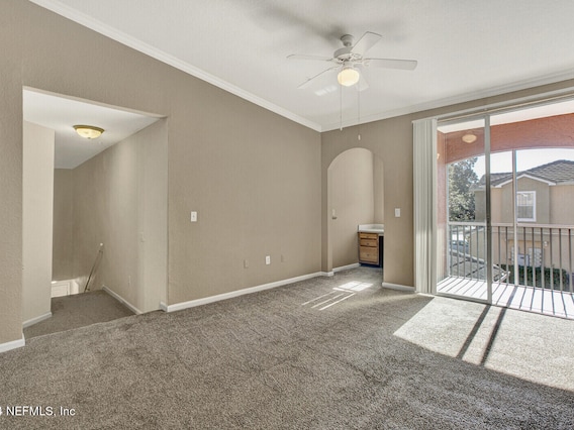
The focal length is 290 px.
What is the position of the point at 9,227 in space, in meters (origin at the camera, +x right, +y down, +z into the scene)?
(-2.48, 0.11, 2.63)

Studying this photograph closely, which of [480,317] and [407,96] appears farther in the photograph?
[407,96]

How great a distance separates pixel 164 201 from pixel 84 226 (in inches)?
172

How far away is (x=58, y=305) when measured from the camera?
4842 mm

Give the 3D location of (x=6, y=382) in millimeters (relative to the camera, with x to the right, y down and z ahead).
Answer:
(-2040, 1217, 2137)

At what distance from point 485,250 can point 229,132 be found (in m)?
3.94

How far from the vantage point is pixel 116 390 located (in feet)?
6.68

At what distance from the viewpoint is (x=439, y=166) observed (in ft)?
14.2

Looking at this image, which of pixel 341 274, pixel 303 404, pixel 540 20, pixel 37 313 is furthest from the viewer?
pixel 341 274

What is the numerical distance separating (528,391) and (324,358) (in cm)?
142

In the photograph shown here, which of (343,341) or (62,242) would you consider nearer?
(343,341)

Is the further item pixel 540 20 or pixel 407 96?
pixel 407 96

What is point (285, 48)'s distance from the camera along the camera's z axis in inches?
126

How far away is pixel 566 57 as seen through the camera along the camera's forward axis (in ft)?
10.0

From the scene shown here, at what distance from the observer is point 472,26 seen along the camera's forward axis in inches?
105

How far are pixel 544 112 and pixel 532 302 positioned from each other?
106 inches

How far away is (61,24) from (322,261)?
16.1 feet

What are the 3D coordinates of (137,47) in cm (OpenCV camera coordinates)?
(-170, -190, 333)

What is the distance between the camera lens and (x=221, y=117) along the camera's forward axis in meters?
4.13

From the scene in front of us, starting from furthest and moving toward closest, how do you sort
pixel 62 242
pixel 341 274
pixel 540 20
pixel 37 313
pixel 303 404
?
pixel 62 242, pixel 341 274, pixel 37 313, pixel 540 20, pixel 303 404

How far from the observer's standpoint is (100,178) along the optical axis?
5.90 metres

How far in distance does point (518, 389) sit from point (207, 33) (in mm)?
4088

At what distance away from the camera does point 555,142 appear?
449cm
